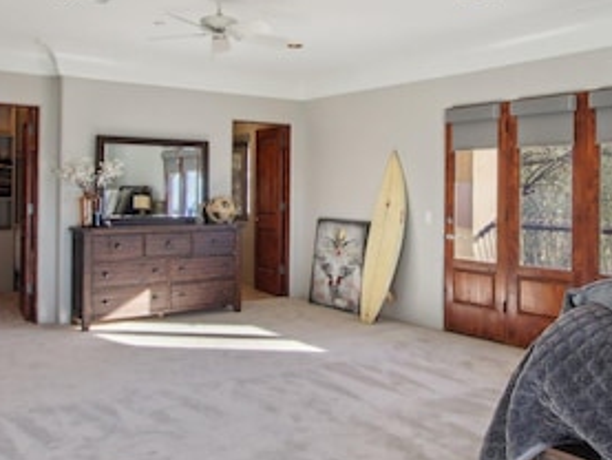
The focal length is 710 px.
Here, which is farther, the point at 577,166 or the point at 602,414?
the point at 577,166

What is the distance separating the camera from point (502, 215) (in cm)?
576

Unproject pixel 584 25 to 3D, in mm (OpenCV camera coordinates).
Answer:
(2049, -1506, 4875)

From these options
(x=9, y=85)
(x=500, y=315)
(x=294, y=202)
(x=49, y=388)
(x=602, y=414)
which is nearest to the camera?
(x=602, y=414)

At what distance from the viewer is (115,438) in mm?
3917

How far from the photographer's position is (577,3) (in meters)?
4.54

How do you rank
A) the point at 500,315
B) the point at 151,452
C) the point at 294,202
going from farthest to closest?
the point at 294,202 > the point at 500,315 > the point at 151,452

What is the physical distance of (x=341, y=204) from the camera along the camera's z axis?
25.3 feet

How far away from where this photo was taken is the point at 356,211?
748 centimetres

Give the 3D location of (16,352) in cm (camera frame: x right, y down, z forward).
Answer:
(-217, 92, 594)

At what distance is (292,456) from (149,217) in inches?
169

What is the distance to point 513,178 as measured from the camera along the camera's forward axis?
5663mm

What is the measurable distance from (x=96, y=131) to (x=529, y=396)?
5.67 meters

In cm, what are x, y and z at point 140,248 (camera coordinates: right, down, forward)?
(-152, 16, 706)

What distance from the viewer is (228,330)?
6.59 m

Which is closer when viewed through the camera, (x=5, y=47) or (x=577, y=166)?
(x=577, y=166)

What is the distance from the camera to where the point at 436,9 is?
16.0 feet

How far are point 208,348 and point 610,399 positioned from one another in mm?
4128

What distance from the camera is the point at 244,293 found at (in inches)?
348

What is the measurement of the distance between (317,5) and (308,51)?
166cm

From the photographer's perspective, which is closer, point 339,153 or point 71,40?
point 71,40

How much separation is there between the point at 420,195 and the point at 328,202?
1.56m

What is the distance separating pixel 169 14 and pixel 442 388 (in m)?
3.32
